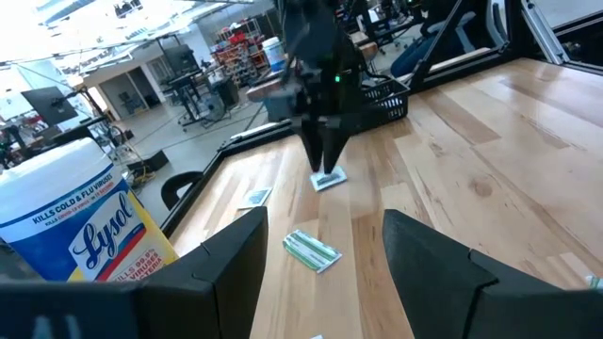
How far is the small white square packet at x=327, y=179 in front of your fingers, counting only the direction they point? 38 centimeters.
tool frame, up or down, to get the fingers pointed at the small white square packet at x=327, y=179 Down.
